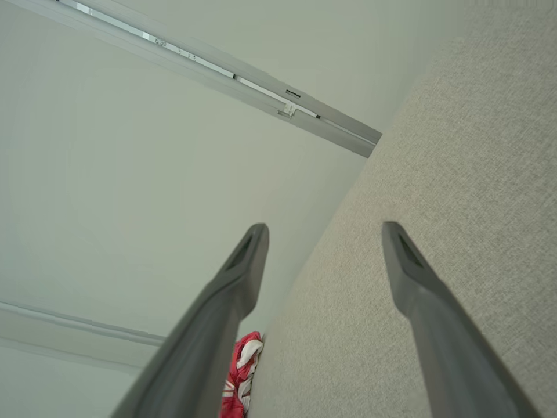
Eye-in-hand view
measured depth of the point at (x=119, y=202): 84.5 cm
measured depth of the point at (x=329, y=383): 29.3 cm
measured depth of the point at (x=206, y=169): 77.4 cm
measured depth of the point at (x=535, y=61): 17.7 cm
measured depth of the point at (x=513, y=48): 20.2 cm
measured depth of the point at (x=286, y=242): 88.5 cm
